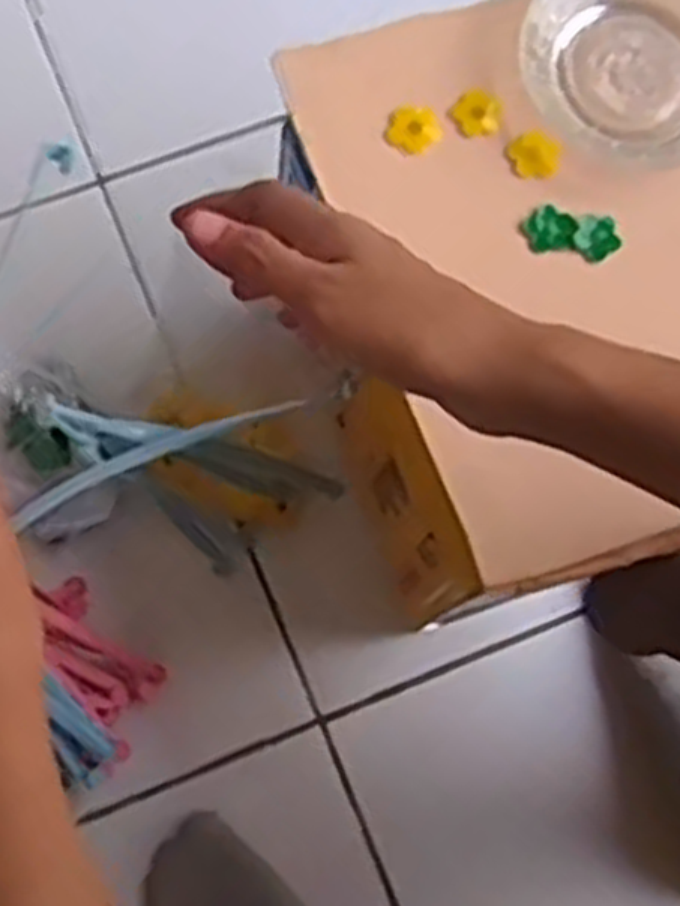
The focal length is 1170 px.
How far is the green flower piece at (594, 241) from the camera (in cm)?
55.6
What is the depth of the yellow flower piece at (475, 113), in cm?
56.5
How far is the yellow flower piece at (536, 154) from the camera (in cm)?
56.6
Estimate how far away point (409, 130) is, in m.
0.556
